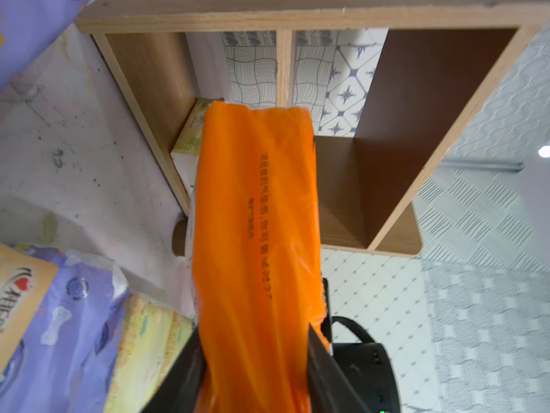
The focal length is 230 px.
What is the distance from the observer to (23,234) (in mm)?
149

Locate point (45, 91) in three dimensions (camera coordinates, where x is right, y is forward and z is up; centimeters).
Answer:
(-16.8, 15.4, 7.8)

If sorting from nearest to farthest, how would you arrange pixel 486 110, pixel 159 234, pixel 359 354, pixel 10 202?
pixel 10 202, pixel 359 354, pixel 159 234, pixel 486 110

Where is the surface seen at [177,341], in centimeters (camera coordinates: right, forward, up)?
(-12.8, 30.0, -16.4)

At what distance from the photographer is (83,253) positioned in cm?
15.2

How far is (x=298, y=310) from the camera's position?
0.082m

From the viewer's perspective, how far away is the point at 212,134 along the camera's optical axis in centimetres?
9.8

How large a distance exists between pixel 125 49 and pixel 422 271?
2.846 feet

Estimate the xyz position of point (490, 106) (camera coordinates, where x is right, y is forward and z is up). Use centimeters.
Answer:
(58.7, 69.7, 25.8)

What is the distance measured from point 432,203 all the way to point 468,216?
10.5 cm

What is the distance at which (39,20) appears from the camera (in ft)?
0.316

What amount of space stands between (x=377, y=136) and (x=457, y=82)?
187 millimetres

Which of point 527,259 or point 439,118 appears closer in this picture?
point 439,118

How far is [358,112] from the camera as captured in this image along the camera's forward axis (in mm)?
742

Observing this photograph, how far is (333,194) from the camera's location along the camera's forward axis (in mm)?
462

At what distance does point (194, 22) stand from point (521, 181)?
1.133 meters

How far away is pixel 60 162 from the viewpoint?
0.557 feet

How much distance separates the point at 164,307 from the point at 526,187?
114.4 centimetres

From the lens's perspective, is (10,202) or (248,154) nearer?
(248,154)

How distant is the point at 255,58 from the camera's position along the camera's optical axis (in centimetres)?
59.8

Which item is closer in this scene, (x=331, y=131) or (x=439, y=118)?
(x=439, y=118)

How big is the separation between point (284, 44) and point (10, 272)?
0.207 meters

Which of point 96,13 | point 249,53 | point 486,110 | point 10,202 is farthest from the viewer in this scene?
point 486,110
